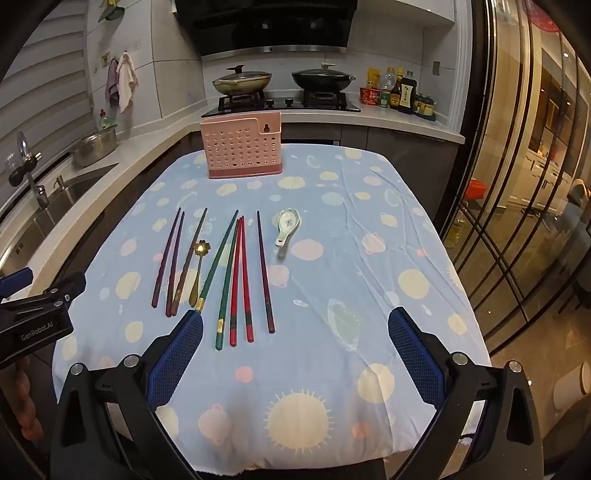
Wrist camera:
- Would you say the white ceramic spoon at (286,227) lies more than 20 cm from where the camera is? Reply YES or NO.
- YES
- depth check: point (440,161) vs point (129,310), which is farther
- Point (440,161)
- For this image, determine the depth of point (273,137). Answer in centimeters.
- 47.3 cm
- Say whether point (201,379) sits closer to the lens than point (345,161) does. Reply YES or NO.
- YES
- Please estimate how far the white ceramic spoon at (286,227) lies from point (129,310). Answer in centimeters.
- 29.0 cm
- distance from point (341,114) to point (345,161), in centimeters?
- 40.8 cm
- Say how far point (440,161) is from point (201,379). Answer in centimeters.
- 125.2 cm
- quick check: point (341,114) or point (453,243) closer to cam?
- Point (341,114)
